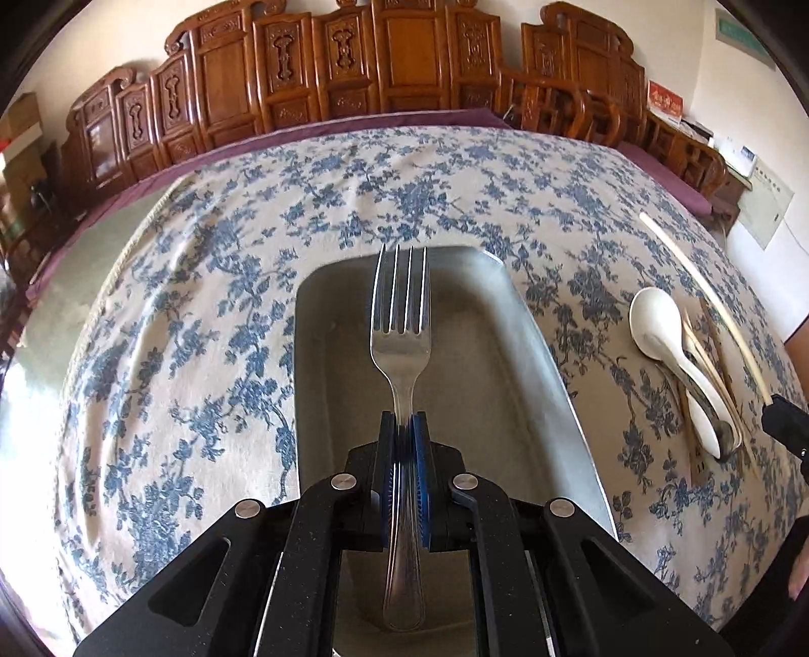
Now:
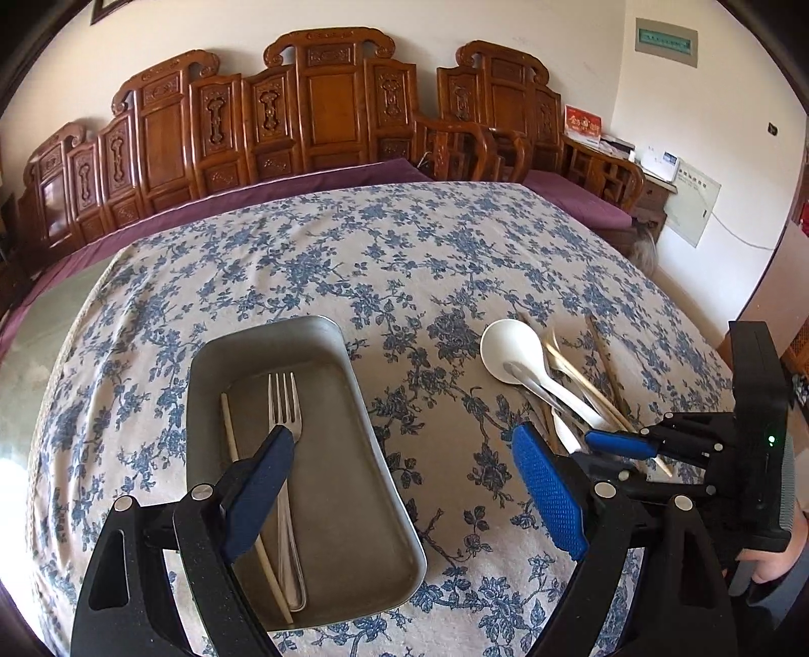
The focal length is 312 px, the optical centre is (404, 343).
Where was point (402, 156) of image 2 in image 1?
[485, 107]
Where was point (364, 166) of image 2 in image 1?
[447, 111]
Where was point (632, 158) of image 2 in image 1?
[711, 145]
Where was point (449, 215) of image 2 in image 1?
[560, 168]
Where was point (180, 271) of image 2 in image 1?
[256, 194]
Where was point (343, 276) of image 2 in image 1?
[465, 211]
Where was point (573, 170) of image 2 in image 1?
[655, 146]
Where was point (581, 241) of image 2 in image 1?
[683, 221]
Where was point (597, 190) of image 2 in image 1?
[678, 171]
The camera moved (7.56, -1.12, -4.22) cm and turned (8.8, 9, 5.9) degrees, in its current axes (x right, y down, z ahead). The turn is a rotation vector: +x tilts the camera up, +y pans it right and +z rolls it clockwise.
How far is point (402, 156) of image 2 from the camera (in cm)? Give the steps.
Same point in image 1: (485, 107)
Lens distortion: too large to triangulate
Depth ≈ 113.0 cm
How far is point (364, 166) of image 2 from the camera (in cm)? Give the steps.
Same point in image 1: (447, 111)
Lens distortion: too large to triangulate
Depth ≈ 106.1 cm
